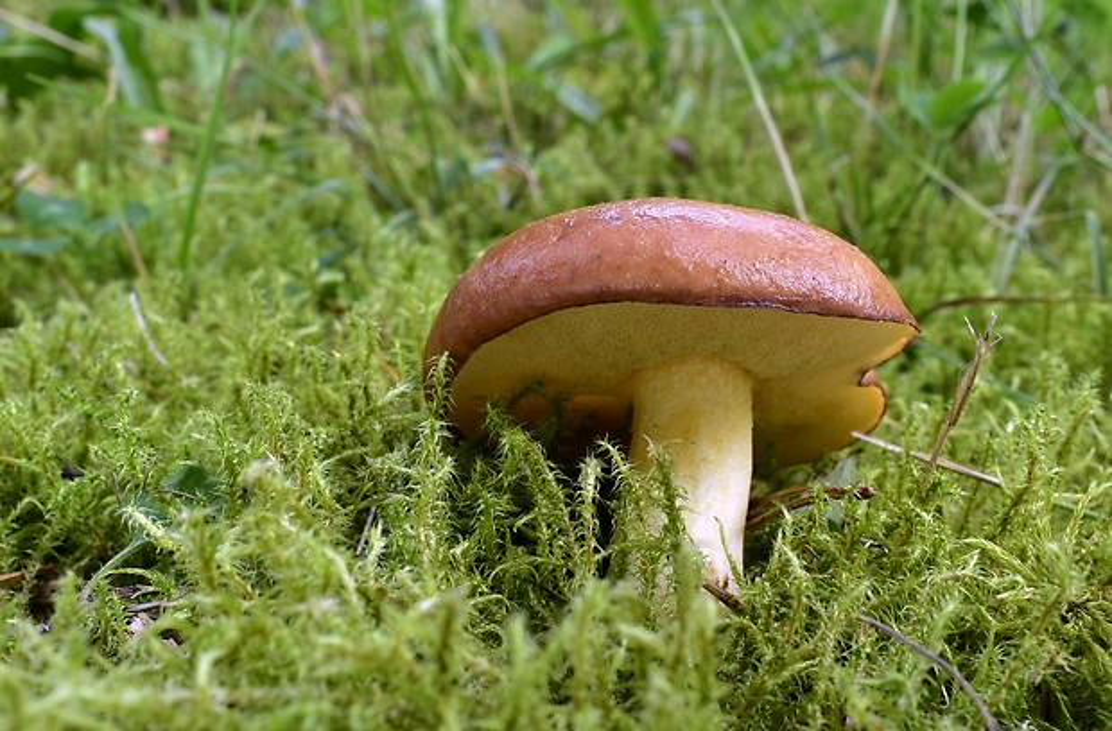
**Question:** width check, the mushroom vs 10 cm: is it wider
**Answer:** No

**Question:** How wide is the mushroom stem located at (702,450) from the gripper's point of view?
**Answer:** 2.1 cm

**Question:** how far between the mushroom located at (677,343) and the mushroom stem located at (702,450)
**Answer:** 2.2 cm

